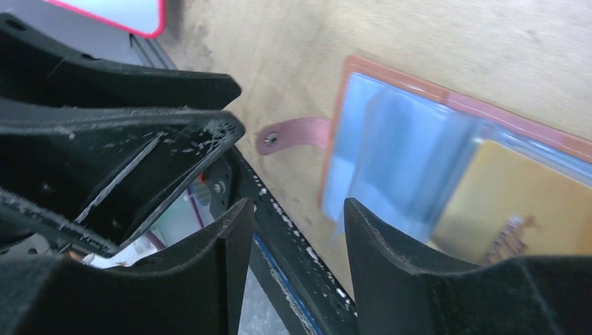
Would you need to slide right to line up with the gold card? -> yes
